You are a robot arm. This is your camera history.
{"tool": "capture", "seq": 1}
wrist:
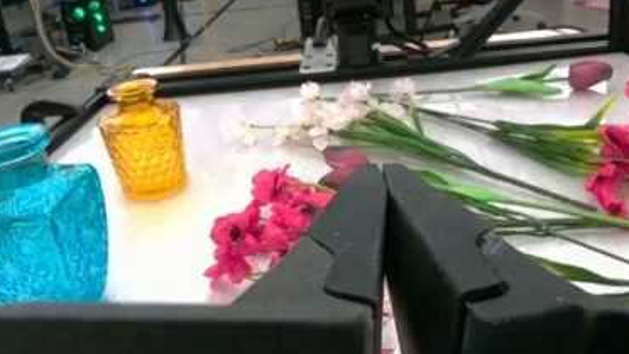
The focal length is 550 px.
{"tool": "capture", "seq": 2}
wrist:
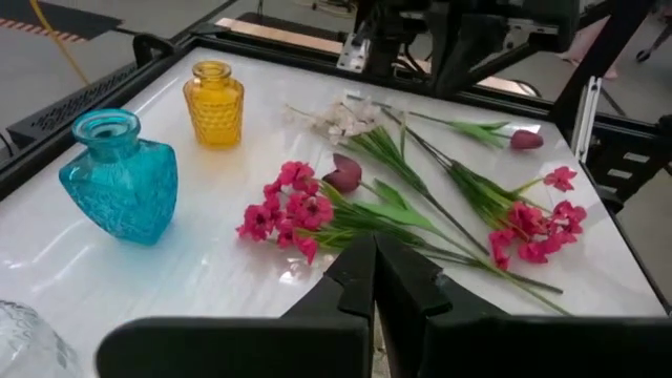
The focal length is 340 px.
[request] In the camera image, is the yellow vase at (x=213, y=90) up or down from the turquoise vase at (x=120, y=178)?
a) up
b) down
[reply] a)
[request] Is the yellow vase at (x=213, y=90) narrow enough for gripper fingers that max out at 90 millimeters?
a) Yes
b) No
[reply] a)
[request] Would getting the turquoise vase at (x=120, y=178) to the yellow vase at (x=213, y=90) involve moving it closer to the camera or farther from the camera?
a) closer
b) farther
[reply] b)
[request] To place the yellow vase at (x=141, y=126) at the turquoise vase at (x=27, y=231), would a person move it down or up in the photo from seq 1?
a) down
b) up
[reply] a)
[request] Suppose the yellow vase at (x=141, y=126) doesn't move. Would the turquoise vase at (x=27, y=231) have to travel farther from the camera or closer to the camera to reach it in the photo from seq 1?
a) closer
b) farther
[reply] b)
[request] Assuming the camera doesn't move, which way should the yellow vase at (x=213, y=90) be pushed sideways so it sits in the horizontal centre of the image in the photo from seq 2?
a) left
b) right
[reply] b)
